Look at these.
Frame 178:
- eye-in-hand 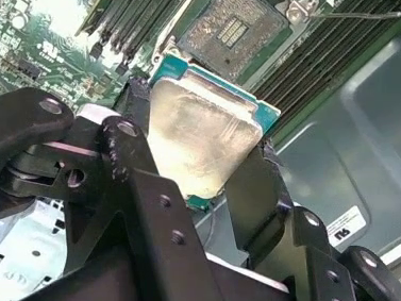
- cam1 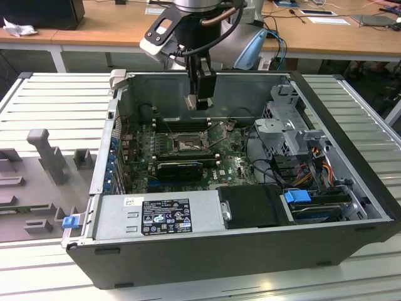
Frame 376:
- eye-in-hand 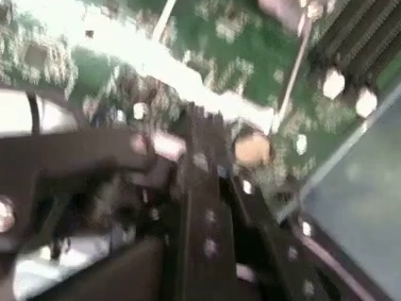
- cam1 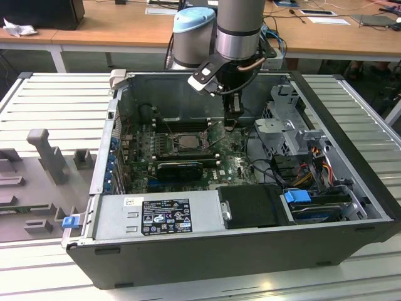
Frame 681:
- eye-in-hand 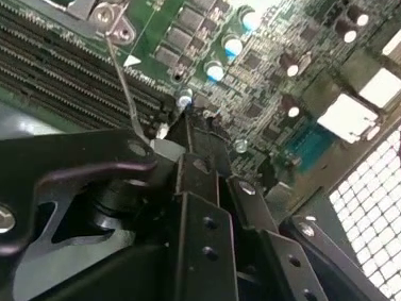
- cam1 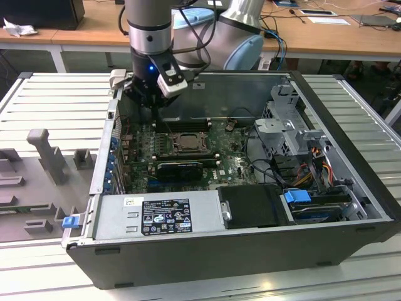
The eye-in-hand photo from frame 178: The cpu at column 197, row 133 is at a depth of 5.8 inches.
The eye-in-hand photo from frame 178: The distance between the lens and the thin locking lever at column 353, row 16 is 11.4 inches.
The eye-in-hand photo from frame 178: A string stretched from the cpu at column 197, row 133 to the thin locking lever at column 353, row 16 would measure 7.6 inches.
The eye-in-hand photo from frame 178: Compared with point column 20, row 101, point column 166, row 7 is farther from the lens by 7.1 inches.
